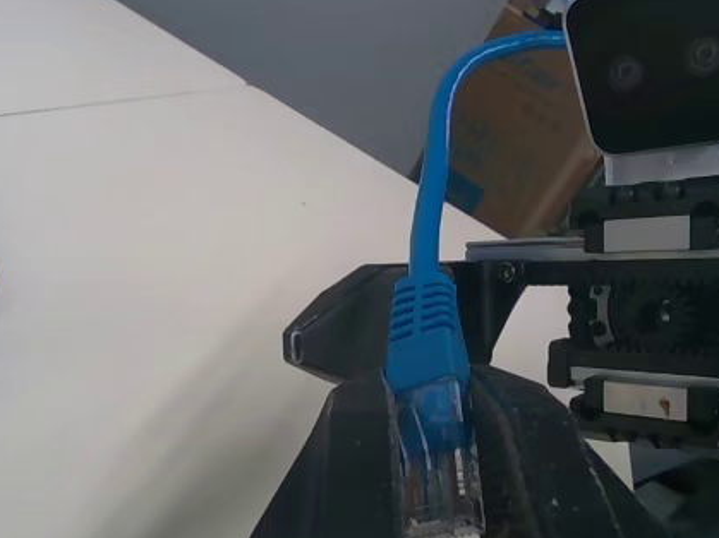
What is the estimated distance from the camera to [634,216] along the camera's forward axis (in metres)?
0.151

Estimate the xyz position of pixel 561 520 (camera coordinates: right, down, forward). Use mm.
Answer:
(19, 24, 61)

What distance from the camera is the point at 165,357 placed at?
0.256m

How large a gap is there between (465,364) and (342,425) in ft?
0.086

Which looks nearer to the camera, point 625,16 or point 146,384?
point 625,16

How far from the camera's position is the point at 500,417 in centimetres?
7.8

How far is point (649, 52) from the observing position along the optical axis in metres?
0.150

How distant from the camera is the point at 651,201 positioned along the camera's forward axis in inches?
5.93

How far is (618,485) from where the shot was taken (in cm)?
6.6

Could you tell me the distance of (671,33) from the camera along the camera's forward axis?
14.6cm

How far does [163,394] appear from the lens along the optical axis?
0.240 metres

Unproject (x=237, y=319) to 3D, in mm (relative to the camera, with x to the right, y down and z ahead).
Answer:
(-53, 23, 298)

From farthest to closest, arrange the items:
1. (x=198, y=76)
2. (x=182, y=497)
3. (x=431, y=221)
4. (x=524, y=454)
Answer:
(x=198, y=76)
(x=182, y=497)
(x=431, y=221)
(x=524, y=454)

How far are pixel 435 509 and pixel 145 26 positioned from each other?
57.9cm

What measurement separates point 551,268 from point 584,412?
0.035 metres

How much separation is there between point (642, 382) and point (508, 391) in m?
0.075

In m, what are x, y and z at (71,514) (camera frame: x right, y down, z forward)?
(-0.081, 0.069, 0.184)

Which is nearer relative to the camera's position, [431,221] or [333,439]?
[333,439]

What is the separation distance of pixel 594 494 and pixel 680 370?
0.089 metres

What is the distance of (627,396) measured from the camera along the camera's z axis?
5.76 inches

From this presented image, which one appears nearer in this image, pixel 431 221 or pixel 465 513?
pixel 465 513

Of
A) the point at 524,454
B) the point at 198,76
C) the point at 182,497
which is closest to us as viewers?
the point at 524,454

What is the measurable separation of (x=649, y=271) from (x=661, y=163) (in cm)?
2.9
